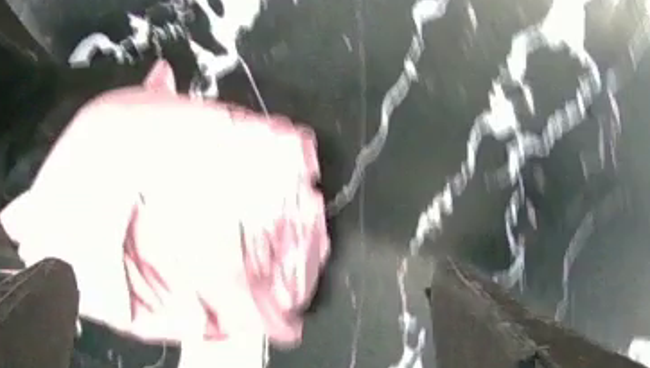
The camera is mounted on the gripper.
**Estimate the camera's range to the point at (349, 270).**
around 9.5 in

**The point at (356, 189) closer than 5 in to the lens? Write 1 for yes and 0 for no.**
0

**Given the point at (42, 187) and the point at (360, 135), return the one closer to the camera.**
the point at (42, 187)

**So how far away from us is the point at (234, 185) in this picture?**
around 7.9 in

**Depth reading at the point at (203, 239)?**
around 7.8 in

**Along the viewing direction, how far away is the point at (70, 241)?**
around 7.8 in

